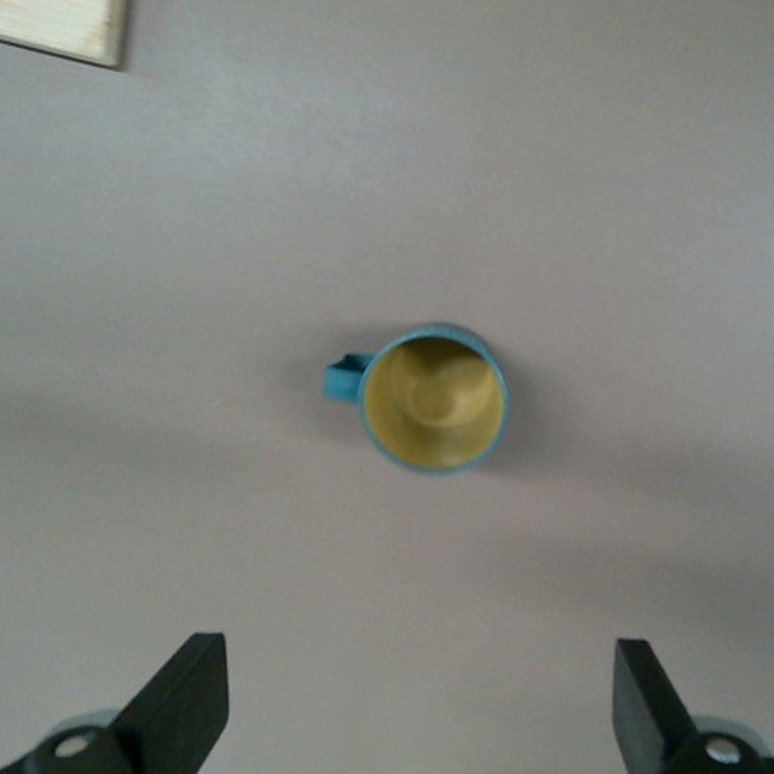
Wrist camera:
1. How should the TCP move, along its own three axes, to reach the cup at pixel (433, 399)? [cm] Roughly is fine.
1 cm to the left; 3 cm up; 30 cm forward.
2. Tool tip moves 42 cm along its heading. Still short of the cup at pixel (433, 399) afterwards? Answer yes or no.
No.
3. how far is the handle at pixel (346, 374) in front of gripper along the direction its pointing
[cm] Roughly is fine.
22 cm.
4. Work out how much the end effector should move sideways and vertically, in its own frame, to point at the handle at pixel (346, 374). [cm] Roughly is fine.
6 cm to the left; 6 cm up.
